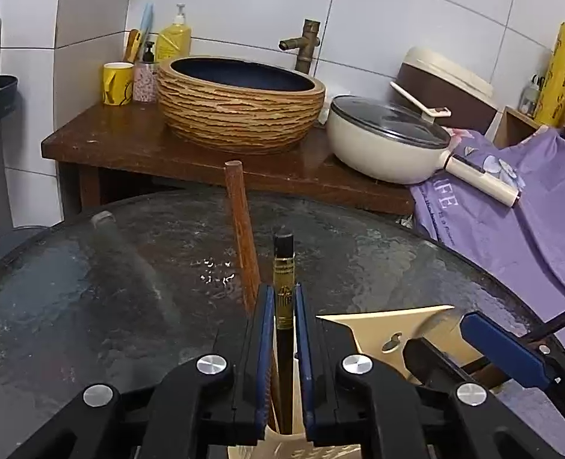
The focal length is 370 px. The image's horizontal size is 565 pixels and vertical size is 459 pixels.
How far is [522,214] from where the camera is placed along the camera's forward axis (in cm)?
66.9

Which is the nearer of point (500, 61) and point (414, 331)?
point (414, 331)

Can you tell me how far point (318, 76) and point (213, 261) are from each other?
30.51 inches

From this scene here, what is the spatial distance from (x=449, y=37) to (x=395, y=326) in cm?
107.9

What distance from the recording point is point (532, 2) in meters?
0.856

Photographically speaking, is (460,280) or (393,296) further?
(460,280)

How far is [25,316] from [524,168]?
1104 mm

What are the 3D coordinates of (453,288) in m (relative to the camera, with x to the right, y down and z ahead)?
(0.252, 0.091, 0.503)

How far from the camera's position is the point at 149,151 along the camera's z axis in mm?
676

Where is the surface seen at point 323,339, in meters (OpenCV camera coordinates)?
(0.011, 0.031, 0.101)

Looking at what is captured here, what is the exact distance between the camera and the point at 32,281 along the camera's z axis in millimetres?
349

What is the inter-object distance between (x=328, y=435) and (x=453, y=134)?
0.906 metres

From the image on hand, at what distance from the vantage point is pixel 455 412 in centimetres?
6.4

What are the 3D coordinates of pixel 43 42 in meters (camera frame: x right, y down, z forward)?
(-0.496, -0.371, 0.569)

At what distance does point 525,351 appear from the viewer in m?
0.144

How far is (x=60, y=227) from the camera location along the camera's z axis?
43.7 cm

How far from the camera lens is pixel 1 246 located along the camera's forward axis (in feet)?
2.277

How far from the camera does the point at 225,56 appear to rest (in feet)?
3.213

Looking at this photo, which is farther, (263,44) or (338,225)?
(263,44)

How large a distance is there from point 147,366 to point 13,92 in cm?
62.3

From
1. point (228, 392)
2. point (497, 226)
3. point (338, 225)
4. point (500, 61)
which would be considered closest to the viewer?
point (228, 392)

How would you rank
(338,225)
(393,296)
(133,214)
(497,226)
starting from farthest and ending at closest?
(497,226)
(338,225)
(133,214)
(393,296)

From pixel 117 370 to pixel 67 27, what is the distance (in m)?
0.700
